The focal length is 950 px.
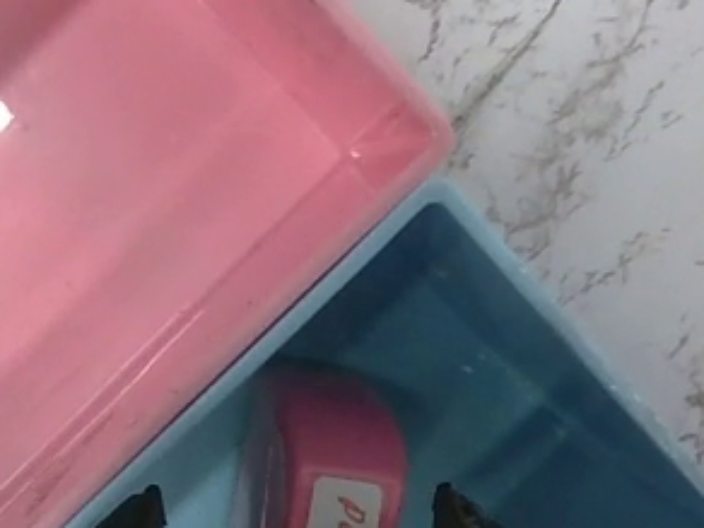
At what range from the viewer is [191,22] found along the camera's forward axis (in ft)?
0.563

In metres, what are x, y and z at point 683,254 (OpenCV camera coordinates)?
(0.067, -0.001, 0.194)

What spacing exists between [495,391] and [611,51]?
69 mm

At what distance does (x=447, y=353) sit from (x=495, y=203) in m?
0.030

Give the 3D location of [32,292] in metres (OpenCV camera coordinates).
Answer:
(-0.059, 0.005, 0.171)

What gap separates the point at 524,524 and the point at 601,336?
0.142 ft

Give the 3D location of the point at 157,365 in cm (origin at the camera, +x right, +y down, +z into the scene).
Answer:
(-3.7, 1.9, 17.8)

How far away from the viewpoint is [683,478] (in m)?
0.122

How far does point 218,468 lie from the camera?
7.10 inches

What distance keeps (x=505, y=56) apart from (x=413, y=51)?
1.8cm

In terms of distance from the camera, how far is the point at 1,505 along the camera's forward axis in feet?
0.578

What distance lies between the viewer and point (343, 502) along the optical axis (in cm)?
12.9

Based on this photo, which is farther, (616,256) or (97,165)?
(616,256)

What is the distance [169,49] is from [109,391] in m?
0.063

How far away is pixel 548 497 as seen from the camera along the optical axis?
173 mm

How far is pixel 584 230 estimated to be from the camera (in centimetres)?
19.0

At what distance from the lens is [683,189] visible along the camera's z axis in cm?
19.3

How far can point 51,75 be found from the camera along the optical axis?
6.68 inches

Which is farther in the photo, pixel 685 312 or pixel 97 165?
pixel 685 312
